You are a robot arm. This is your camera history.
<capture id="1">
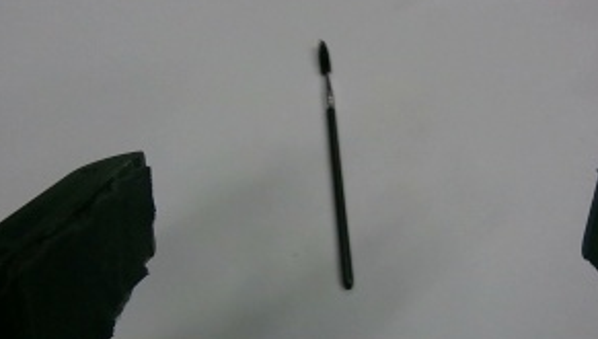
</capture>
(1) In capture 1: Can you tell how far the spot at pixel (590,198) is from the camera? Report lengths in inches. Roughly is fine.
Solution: 11in
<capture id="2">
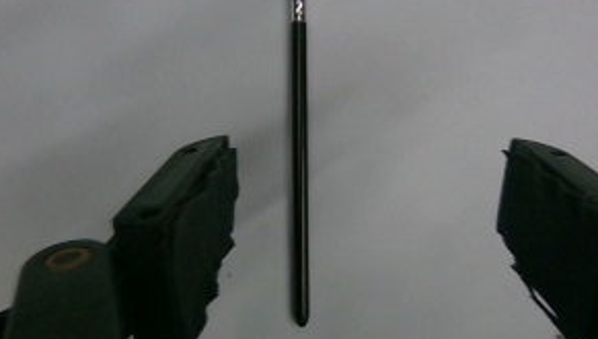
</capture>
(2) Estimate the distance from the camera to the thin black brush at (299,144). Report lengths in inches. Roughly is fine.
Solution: 7in
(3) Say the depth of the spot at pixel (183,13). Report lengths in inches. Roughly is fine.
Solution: 6in
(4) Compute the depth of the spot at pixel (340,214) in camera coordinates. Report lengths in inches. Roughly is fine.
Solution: 7in
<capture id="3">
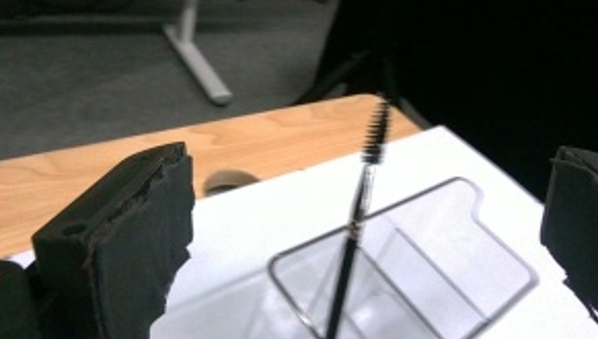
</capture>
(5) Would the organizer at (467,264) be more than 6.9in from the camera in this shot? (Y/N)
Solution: Y
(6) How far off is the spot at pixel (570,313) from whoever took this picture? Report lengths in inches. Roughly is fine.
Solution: 12in
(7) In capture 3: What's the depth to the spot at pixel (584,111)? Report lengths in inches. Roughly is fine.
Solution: 35in
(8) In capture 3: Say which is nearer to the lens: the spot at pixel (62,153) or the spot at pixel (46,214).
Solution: the spot at pixel (46,214)
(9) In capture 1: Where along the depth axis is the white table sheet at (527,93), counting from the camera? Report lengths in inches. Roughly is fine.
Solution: 12in
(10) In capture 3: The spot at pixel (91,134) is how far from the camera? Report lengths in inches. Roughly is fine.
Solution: 48in
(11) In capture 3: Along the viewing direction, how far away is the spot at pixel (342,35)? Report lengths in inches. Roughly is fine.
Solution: 54in
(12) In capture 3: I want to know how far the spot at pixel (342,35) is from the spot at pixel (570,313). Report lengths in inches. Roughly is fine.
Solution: 46in
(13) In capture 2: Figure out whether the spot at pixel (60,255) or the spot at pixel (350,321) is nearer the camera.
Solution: the spot at pixel (60,255)
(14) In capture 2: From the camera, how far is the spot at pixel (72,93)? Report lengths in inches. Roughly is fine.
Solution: 6in
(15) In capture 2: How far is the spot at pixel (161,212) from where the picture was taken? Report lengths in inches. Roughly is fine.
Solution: 3in
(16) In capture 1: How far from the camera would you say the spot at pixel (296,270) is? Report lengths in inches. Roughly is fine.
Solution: 9in
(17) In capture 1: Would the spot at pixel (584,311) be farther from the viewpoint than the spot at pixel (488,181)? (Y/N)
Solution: N
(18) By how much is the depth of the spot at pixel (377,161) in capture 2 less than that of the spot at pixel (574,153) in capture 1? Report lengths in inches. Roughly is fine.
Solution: 5in
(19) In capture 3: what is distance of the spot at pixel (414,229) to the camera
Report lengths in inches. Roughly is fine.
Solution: 8in
